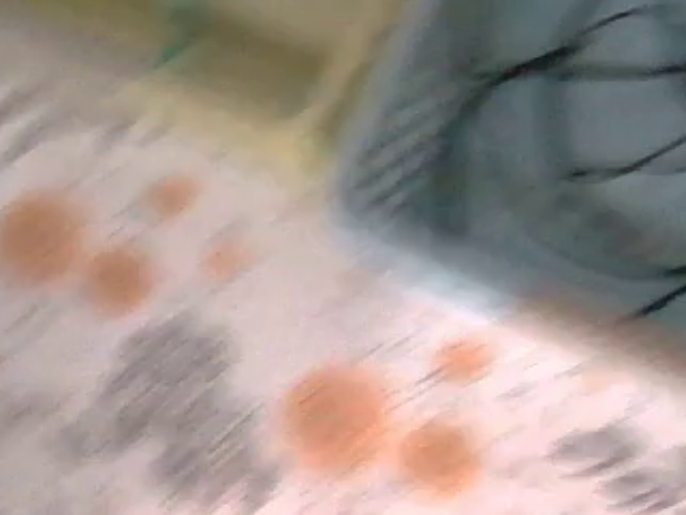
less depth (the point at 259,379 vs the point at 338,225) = the point at 338,225
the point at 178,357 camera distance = 33.1cm
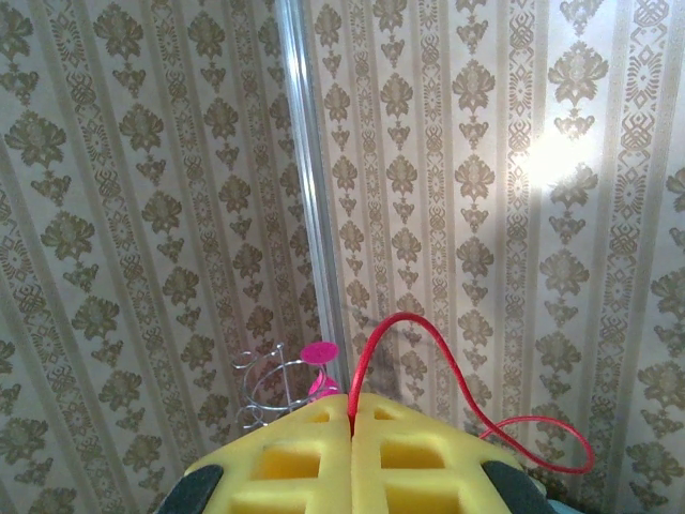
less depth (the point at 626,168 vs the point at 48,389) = the point at 626,168
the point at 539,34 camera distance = 53.3cm
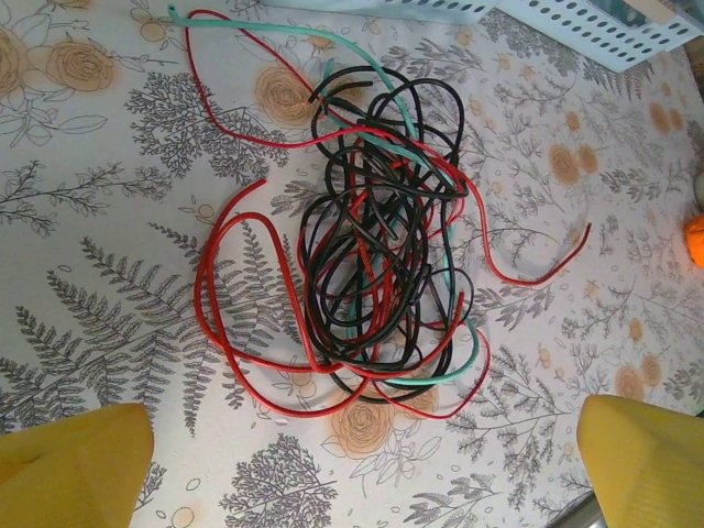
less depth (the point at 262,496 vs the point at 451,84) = the point at 262,496
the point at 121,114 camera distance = 21.1cm
